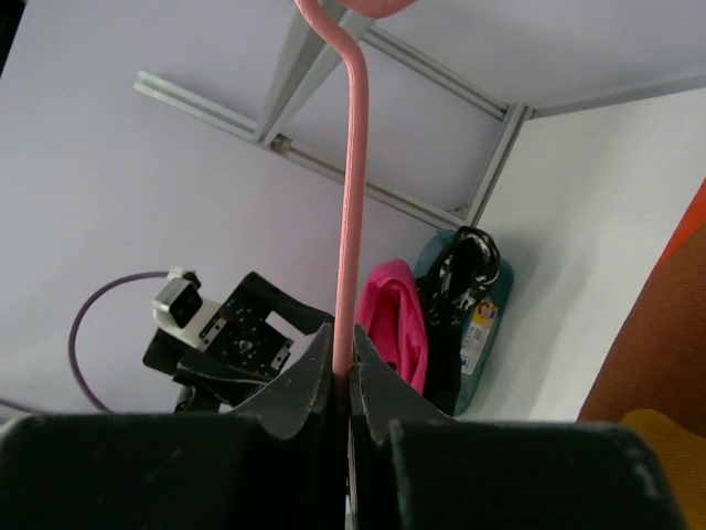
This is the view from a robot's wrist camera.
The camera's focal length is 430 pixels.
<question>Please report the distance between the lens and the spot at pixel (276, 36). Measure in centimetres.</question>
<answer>approximately 81.0cm</answer>
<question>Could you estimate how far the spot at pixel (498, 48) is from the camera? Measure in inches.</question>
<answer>approximately 29.0in</answer>
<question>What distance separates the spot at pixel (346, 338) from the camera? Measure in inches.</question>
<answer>approximately 4.6in</answer>
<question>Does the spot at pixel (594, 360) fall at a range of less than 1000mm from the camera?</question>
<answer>yep</answer>
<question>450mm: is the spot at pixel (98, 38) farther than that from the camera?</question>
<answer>yep</answer>
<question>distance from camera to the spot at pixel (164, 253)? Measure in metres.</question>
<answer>approximately 0.855m</answer>
